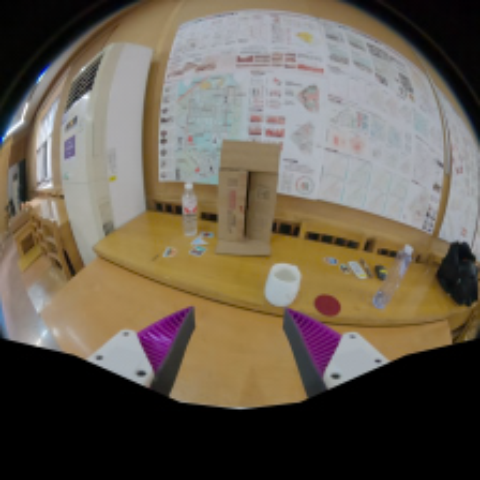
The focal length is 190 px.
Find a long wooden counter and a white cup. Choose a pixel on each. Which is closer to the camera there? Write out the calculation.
Long wooden counter: pixel (236, 279), depth ≈ 58.8 cm
White cup: pixel (283, 283), depth ≈ 44.4 cm
Comparison: 44.4 < 58.8
Closer to the camera: white cup
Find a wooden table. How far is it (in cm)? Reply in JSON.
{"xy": [226, 322], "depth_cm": 49.3}
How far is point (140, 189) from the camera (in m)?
0.945
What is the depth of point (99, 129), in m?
0.524
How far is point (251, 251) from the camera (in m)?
0.723
